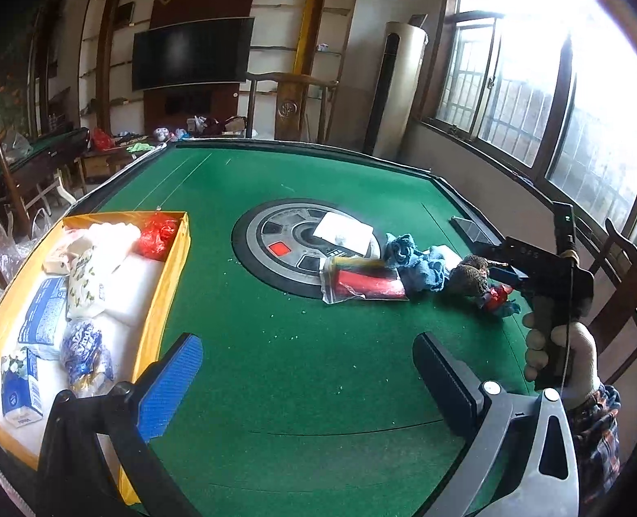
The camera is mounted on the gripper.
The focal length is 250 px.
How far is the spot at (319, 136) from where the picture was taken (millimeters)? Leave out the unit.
1194
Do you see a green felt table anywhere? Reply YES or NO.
YES
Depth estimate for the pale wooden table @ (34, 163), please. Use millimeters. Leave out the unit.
not in view
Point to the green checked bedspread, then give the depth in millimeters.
not found
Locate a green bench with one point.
can't see any green bench
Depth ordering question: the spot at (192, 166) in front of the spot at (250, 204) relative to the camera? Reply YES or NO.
NO
